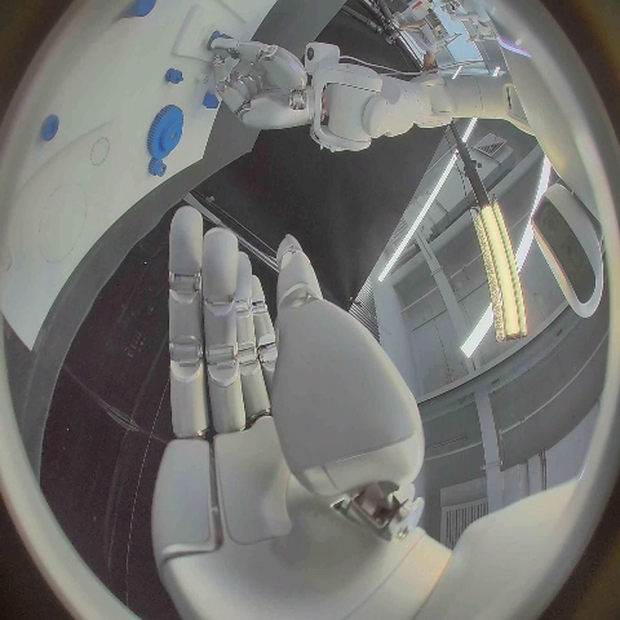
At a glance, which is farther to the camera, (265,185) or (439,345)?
(439,345)

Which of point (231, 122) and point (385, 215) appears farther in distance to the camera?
point (385, 215)

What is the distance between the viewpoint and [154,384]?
50.1cm

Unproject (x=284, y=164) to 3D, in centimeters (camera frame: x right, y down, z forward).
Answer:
(-12.6, -74.6, 97.4)

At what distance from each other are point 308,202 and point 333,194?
188mm

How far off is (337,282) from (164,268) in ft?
3.805

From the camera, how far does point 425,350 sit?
2.178 meters

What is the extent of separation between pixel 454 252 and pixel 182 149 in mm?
3295

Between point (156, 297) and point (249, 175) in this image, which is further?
point (249, 175)

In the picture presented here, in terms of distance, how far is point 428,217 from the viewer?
2806 millimetres

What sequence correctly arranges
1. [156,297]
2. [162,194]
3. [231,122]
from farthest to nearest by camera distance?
[156,297] > [231,122] > [162,194]

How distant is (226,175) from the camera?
0.923m

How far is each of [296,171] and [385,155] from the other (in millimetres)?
686

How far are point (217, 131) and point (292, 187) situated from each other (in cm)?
84.3

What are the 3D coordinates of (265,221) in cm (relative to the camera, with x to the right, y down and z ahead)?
(-25.9, -46.7, 108.9)

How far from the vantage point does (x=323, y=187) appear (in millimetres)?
1074

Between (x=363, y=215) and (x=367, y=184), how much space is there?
0.624ft

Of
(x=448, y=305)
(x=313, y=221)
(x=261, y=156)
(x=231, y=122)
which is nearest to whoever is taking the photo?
(x=231, y=122)

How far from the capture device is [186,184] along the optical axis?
0.947 ft

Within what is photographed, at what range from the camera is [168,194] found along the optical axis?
239 millimetres

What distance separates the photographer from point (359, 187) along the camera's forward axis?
1.105 meters

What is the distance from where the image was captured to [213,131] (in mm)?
261

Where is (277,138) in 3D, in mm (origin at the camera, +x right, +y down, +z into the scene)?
(-171, -854, 885)
